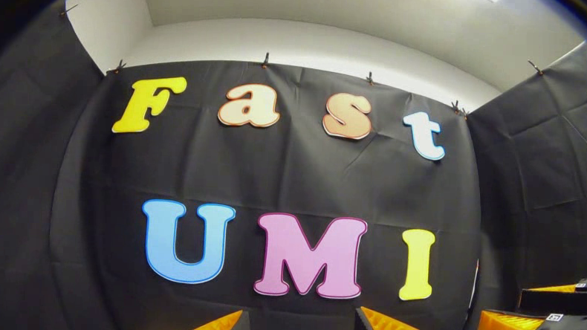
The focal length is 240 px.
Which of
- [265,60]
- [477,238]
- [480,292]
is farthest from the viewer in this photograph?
[265,60]

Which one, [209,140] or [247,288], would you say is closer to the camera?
[247,288]

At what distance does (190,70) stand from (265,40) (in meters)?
0.791

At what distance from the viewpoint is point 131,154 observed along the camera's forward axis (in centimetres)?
82.2

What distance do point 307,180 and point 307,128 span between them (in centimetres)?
23.6

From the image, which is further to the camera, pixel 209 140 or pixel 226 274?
pixel 209 140

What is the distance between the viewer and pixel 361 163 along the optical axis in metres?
0.850

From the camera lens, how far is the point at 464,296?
2.123ft

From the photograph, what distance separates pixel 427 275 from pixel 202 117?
44.00 inches

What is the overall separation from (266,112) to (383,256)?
0.742 meters

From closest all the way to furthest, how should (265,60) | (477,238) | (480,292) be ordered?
(480,292)
(477,238)
(265,60)

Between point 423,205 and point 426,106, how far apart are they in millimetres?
557

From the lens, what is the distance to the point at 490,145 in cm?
83.0

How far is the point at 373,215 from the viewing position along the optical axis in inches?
30.48

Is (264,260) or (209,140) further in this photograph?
(209,140)

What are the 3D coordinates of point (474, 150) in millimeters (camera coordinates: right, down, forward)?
(882, -135, 932)

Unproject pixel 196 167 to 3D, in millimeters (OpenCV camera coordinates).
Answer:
(-351, -1, 816)

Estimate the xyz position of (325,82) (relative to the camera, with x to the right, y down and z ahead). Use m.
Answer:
(0.133, -0.418, 0.993)

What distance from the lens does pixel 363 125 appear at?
91.8 centimetres

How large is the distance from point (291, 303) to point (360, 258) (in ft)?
0.961

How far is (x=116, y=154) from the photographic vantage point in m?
0.823

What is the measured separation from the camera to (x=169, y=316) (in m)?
0.610

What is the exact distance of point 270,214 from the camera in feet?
2.512
